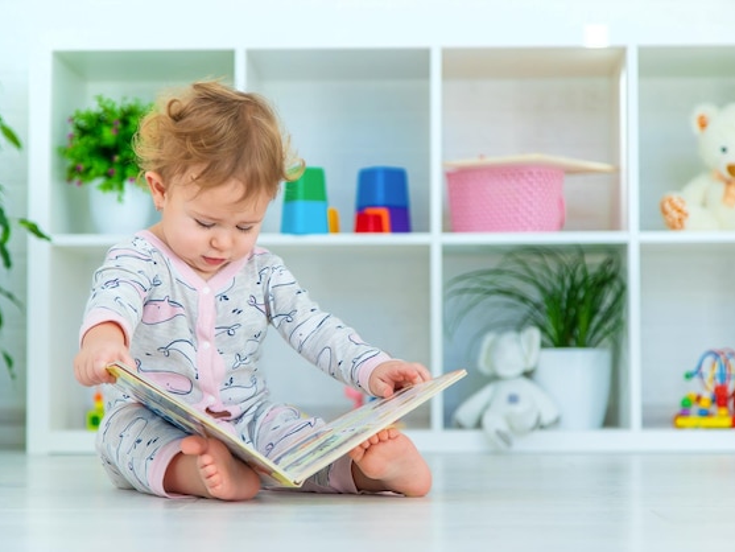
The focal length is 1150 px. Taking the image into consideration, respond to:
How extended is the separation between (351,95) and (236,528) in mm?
1643

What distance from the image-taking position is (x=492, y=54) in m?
2.41

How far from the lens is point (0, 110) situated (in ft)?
8.90

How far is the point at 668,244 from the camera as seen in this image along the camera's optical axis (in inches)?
92.2

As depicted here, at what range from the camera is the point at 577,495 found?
1510 millimetres

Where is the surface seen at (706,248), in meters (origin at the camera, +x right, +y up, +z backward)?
(0.74, 0.06, -2.51)

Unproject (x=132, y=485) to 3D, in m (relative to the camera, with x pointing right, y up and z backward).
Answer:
(-0.32, -0.29, -1.57)

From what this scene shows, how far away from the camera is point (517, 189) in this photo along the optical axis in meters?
2.32

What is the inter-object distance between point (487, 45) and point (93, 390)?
1.16 meters

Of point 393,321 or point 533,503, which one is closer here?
point 533,503

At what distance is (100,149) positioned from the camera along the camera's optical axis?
93.8 inches

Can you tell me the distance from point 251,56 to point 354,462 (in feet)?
3.84

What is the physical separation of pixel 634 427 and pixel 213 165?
3.77ft

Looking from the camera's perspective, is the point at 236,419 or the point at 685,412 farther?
the point at 685,412

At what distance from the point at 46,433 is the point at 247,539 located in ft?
4.22

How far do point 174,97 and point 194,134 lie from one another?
0.11 m

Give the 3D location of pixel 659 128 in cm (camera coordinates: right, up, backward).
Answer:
(68, 34, -268)

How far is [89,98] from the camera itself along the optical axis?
8.70 feet

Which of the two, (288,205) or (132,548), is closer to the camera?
(132,548)

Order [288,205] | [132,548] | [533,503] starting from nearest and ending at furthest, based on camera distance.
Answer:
1. [132,548]
2. [533,503]
3. [288,205]

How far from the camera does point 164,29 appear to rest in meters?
2.36

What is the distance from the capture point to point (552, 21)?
233 centimetres

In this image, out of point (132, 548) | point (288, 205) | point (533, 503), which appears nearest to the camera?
point (132, 548)
